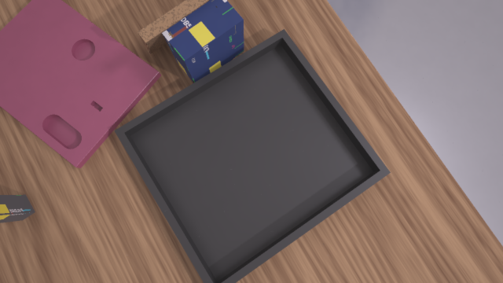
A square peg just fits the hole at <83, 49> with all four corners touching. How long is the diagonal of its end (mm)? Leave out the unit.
27

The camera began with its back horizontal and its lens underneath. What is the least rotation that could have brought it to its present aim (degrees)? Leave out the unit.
11

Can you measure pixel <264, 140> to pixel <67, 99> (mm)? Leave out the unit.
226

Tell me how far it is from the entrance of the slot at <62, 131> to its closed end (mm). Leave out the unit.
9

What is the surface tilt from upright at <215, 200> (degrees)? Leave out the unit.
90

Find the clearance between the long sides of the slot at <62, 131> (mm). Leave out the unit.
22

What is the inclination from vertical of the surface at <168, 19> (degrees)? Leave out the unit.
65

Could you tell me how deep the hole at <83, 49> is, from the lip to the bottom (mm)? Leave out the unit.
7

